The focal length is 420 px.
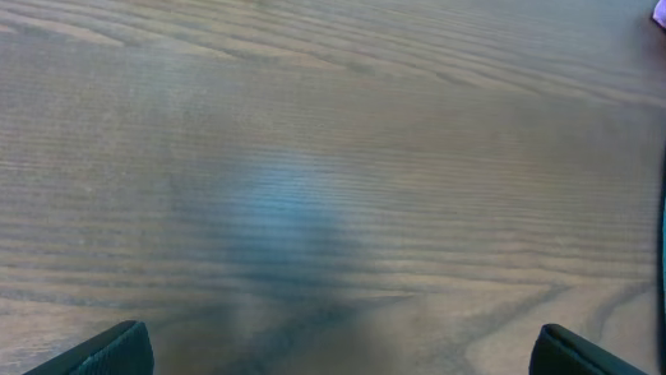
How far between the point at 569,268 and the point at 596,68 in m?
0.265

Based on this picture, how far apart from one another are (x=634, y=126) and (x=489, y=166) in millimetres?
194

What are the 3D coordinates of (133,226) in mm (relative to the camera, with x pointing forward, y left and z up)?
(215, 104, -20)

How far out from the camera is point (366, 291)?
0.228 meters

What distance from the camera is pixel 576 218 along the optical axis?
0.302 metres

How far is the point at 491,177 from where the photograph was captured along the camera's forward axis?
30.1cm

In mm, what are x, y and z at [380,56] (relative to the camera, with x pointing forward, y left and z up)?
(345, -40, 108)

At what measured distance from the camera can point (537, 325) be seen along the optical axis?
9.60 inches

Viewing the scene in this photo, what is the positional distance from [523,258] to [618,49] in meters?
0.349

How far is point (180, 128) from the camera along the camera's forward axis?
0.255 meters

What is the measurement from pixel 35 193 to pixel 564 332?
0.238 m

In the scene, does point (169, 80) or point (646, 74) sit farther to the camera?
point (646, 74)

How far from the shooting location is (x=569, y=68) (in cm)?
41.6

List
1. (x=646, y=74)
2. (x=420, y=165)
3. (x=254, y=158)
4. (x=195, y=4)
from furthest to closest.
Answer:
1. (x=646, y=74)
2. (x=195, y=4)
3. (x=420, y=165)
4. (x=254, y=158)

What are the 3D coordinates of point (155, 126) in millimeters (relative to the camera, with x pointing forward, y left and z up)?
(251, 107, 37)

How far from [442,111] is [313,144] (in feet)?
0.381

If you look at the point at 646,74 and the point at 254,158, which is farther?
the point at 646,74

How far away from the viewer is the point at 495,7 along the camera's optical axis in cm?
44.6

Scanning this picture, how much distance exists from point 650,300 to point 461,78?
21.8 centimetres

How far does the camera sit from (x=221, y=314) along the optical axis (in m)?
0.202

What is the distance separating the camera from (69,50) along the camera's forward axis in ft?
0.875

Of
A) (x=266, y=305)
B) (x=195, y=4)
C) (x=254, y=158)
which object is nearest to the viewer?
(x=266, y=305)

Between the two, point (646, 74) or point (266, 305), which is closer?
point (266, 305)
